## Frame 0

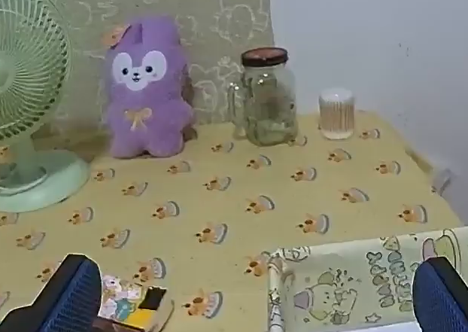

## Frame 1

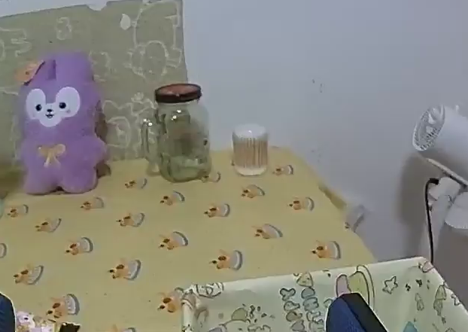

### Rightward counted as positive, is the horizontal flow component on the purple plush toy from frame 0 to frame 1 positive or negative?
Negative.

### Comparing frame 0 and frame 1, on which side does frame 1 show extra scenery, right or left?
Right.

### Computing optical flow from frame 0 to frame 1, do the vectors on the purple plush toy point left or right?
Left.

